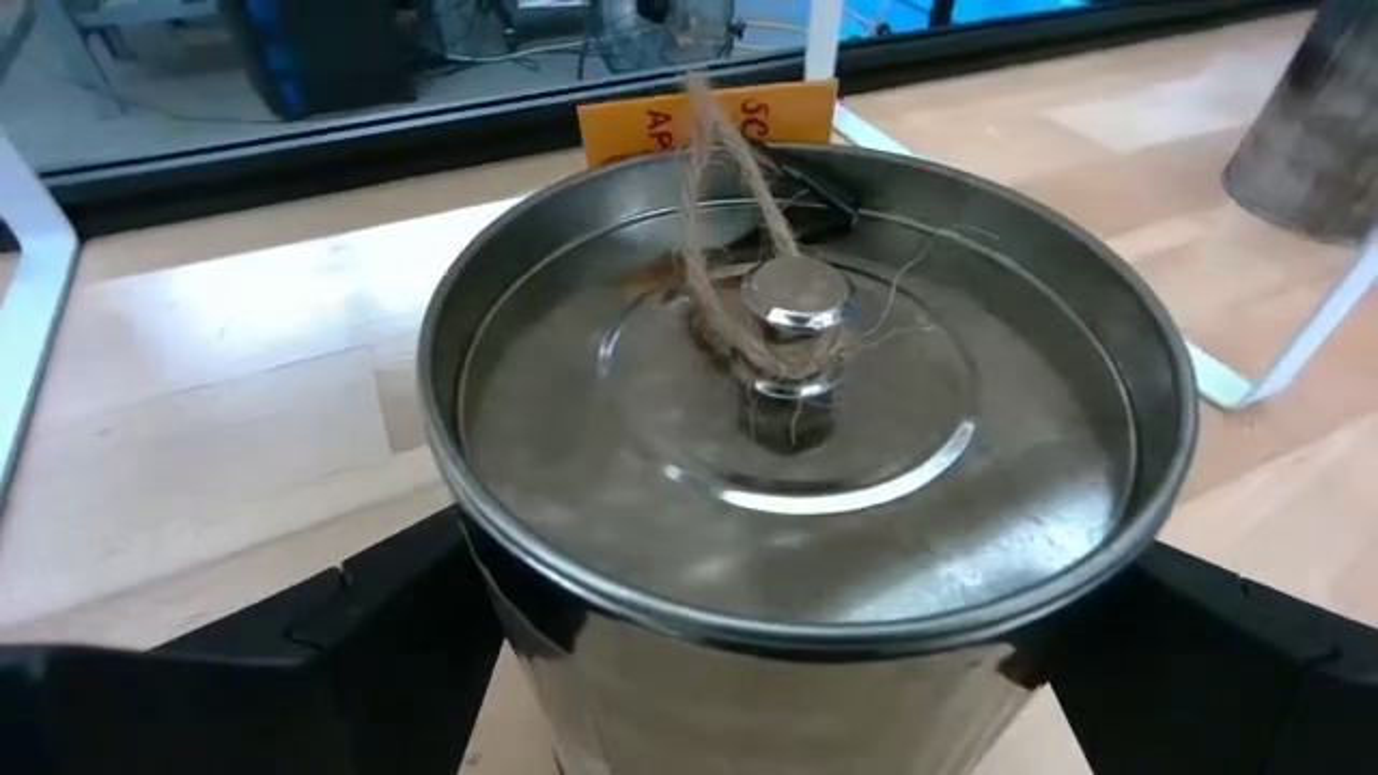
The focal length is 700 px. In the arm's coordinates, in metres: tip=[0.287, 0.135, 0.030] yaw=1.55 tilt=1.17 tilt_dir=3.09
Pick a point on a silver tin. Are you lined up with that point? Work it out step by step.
Silver tin: at (802, 466)
Where the gripper would land, going straight down: (759, 516)
Offset right in the picture ~ 0.002 m
Offset up in the picture ~ -0.009 m (measured parallel to the ground, though from here the point appears above the landing spot)
Picture right, in the arm's axes = (cos(yaw), sin(yaw)) = (cos(1.55), sin(1.55)) = (0.021, 1.000)
Picture up, in the arm's axes = (-sin(yaw), cos(yaw)) = (-1.000, 0.021)
Move = offset right * picture right + offset up * picture up = 0.002 * (0.021, 1.000) + (-0.009) * (-1.000, 0.021) = (0.009, 0.002) m
Goal = tip + move = (0.287, 0.135) + (0.009, 0.002) = (0.296, 0.137) m
Length of the move = sqrt(0.009**2 + 0.002**2) = 0.009 m
Lined up (within 0.02 m)? 0.009 < 0.02, so yes
